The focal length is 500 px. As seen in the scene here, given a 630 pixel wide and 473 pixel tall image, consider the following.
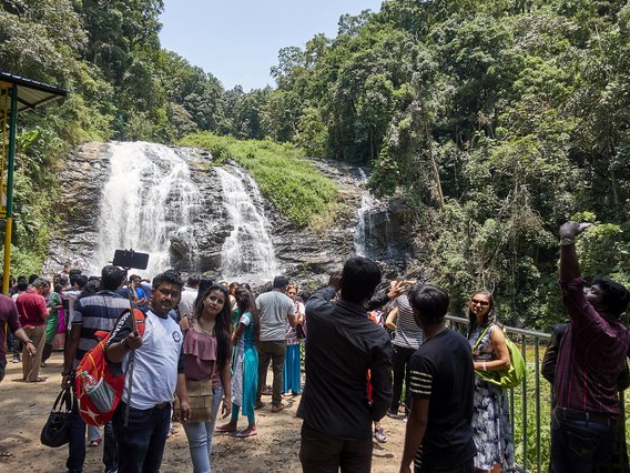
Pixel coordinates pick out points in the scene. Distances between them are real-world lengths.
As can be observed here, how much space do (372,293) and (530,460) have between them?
13.3 feet

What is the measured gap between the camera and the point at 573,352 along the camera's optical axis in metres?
2.86

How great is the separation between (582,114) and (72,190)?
19229 mm

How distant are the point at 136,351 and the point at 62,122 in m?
22.5

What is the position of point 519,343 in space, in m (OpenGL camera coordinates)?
(1.87, -0.98, -4.61)

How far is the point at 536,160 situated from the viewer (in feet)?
62.8

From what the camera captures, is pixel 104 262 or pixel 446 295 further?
pixel 104 262

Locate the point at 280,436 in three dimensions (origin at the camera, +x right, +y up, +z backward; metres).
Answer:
(-0.41, -2.33, -5.80)

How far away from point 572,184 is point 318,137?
18.8 meters

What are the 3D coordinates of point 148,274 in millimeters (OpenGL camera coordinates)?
(-6162, -1413, -18270)

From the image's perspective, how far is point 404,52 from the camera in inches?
1044

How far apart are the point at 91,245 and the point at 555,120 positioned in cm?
1880

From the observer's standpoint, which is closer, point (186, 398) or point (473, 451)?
point (473, 451)

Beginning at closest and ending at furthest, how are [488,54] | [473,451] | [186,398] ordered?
[473,451], [186,398], [488,54]

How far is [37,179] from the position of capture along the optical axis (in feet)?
62.4

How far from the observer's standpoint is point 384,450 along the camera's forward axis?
5.31 metres

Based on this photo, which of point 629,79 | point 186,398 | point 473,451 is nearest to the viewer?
point 473,451

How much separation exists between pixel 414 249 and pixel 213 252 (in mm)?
9342

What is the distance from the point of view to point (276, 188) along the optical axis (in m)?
24.0

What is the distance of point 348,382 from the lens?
2.73m

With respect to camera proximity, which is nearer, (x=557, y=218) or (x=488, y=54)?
(x=557, y=218)

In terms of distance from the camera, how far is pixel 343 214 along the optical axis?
949 inches

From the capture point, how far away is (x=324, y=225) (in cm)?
2322
